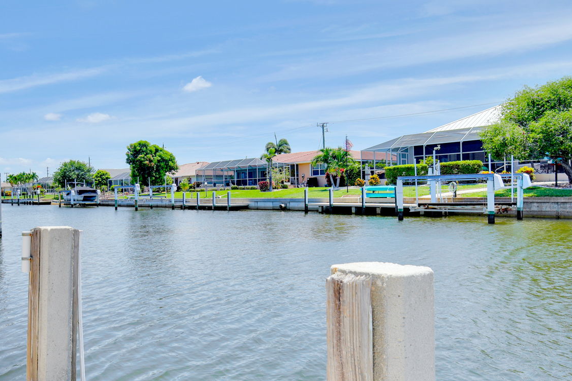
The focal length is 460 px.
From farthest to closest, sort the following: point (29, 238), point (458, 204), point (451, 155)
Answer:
point (451, 155), point (458, 204), point (29, 238)

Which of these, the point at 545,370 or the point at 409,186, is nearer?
the point at 545,370

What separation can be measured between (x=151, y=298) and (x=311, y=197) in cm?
3250

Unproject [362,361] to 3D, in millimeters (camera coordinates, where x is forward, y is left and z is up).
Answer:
(1626, -238, -567)

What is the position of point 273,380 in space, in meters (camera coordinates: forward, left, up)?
(5.49, 0.18, -2.21)

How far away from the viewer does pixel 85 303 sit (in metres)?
8.65

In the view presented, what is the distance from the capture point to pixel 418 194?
38.7m

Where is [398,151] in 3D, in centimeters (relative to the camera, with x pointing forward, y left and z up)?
(5697, -1227, 442)

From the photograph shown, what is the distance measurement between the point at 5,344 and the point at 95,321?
1.66 metres

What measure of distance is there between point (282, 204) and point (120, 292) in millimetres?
30885

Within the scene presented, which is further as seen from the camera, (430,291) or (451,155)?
(451,155)

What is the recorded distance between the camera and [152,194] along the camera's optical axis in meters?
65.3

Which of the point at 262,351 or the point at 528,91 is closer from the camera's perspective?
the point at 262,351

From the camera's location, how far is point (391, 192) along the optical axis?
113 feet

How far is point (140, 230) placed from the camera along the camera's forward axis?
87.0ft

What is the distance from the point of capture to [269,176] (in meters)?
65.0

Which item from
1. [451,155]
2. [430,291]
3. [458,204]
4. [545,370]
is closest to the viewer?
[430,291]

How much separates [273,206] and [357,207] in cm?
914

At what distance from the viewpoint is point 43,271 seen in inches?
123

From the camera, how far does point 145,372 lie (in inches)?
215

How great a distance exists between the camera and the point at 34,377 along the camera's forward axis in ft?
10.3

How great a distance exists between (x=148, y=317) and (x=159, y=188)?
62626 millimetres

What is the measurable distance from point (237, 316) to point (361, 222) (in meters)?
21.5
